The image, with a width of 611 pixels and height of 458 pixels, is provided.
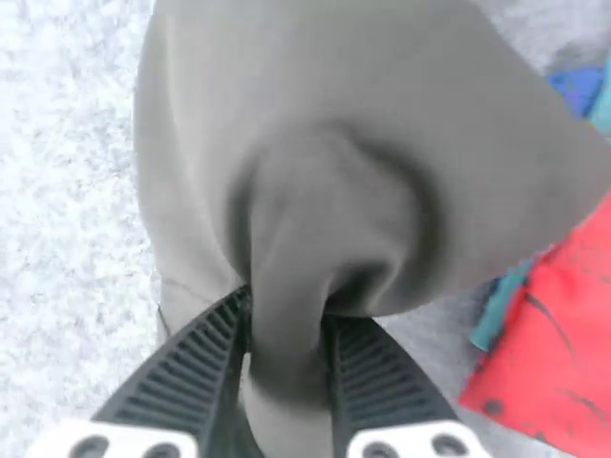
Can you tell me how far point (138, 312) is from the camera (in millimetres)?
266

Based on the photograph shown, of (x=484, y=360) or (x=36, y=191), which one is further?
(x=36, y=191)

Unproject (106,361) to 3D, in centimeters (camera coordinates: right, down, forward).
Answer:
(-12.4, 8.6, 27.5)

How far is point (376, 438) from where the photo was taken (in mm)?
73

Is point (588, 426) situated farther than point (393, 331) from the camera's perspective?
No

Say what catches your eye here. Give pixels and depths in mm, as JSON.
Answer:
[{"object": "red shirt", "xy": [549, 358], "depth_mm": 185}]

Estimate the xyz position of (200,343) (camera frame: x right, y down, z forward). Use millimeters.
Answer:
(-24, 28, 101)

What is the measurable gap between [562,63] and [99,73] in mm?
241

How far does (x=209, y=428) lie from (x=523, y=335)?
15.7cm

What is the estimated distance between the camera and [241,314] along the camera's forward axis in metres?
0.12

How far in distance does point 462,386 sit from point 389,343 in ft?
0.58

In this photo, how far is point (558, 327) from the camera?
183mm

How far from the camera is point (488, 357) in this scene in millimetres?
200

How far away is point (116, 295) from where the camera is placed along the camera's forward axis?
0.27 meters

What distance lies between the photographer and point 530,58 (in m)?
0.21

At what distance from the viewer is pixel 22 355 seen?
11.10 inches

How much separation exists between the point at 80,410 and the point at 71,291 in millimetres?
82
